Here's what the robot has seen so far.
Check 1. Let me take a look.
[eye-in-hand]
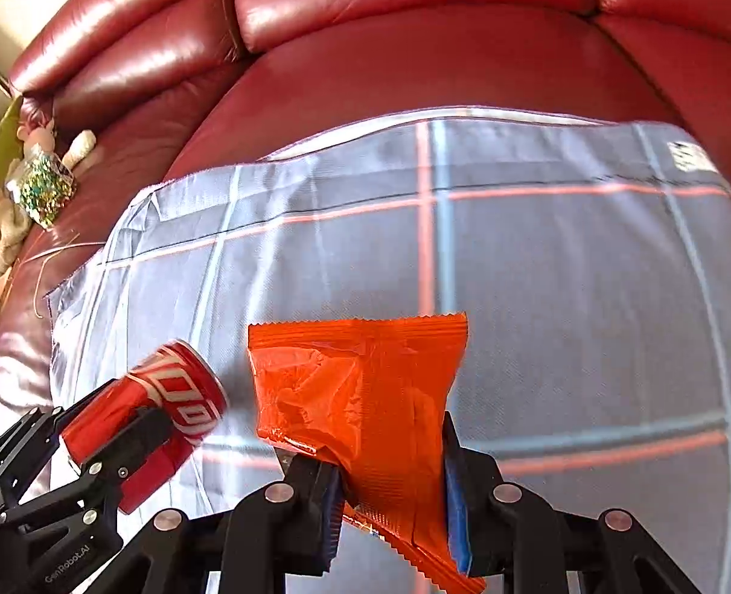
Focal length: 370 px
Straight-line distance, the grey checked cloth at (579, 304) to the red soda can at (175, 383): 211 mm.
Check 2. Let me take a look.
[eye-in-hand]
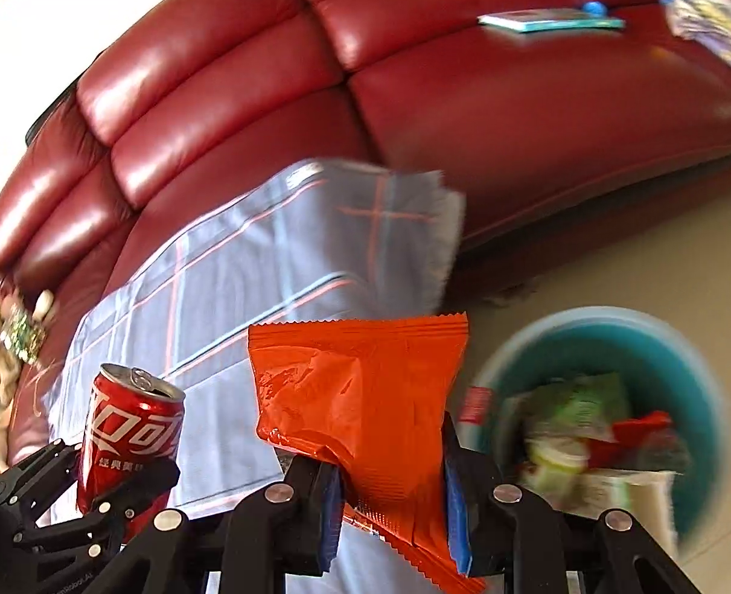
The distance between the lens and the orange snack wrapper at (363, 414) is 93 mm.
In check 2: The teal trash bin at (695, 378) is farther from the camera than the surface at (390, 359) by 112 mm.
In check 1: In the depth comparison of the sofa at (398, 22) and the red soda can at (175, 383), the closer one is the red soda can.
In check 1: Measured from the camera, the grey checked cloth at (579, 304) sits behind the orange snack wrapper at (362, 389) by 83 mm.
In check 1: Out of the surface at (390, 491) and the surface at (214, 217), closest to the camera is the surface at (390, 491).
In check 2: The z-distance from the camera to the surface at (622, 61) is 450 mm.
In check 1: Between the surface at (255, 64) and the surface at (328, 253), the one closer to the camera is the surface at (328, 253).
